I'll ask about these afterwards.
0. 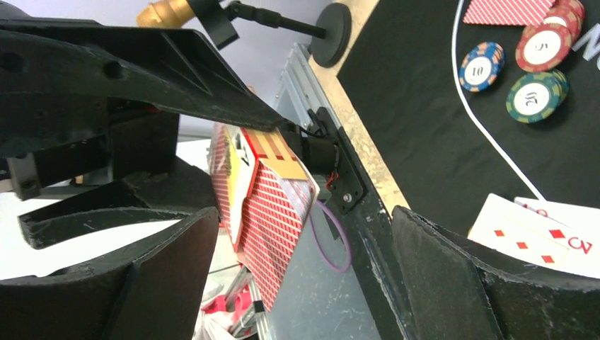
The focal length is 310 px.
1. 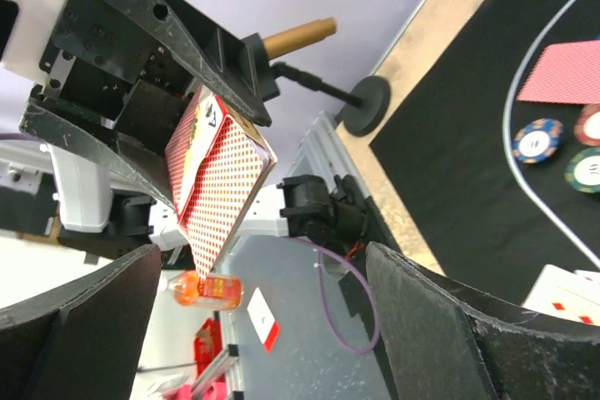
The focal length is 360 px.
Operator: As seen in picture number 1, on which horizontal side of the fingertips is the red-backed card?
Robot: right
